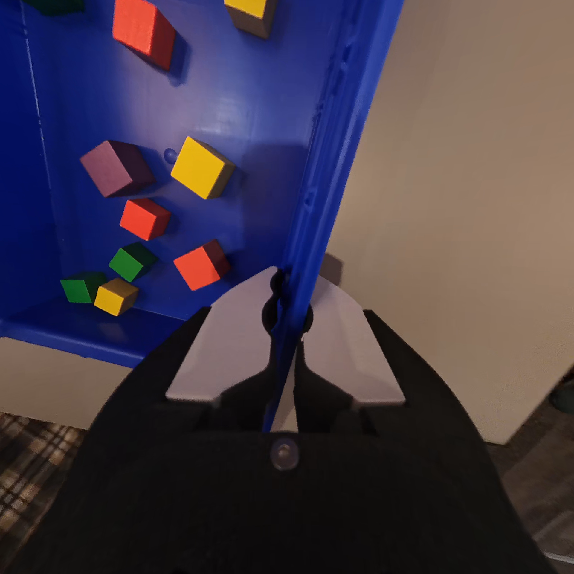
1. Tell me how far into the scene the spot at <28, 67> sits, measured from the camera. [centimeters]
15 cm from the camera.
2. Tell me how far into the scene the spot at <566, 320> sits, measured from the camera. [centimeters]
19 cm from the camera.
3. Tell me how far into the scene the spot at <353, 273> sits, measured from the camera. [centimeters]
19 cm from the camera.
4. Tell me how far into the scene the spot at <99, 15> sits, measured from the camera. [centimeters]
13 cm from the camera.
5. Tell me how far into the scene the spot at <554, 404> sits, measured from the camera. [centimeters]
109 cm from the camera.
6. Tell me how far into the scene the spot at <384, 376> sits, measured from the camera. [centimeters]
7 cm from the camera.
